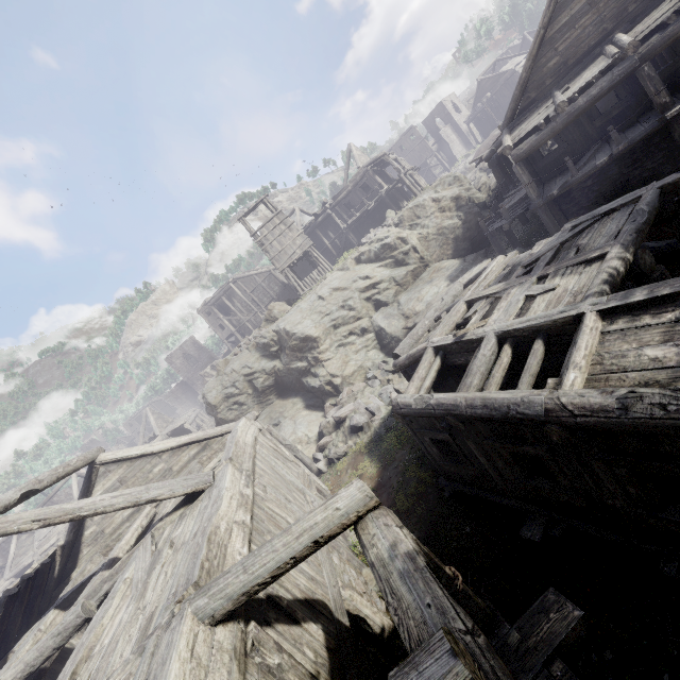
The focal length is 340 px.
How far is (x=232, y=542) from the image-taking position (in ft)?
18.4

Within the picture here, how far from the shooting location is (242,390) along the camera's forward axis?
22.4 meters

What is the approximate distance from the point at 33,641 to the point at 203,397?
18204 millimetres

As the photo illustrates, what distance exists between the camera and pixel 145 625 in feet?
15.1

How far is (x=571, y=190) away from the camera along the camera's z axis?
16000mm

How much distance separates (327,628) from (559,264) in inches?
358

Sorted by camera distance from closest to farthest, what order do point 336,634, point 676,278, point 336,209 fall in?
point 676,278, point 336,634, point 336,209

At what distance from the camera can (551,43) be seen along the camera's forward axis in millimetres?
14086

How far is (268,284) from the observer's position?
4834cm

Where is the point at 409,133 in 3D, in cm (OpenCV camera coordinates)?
(1196, -3552, 5844)

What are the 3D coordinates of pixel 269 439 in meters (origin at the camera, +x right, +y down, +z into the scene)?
(-2.75, 3.86, 13.21)

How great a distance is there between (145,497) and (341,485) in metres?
7.75

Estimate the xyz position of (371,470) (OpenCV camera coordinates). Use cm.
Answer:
(124, 517, 1350)

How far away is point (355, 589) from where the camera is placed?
802cm

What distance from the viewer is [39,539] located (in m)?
31.0

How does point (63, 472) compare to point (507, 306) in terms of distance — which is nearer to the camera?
point (507, 306)

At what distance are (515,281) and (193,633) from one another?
385 inches

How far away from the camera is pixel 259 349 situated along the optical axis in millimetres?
23297

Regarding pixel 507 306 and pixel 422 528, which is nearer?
pixel 507 306

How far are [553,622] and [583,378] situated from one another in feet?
11.0

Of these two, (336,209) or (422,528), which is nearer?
(422,528)

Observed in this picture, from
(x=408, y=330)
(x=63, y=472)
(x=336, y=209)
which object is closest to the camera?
(x=63, y=472)

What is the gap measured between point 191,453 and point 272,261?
19.2m
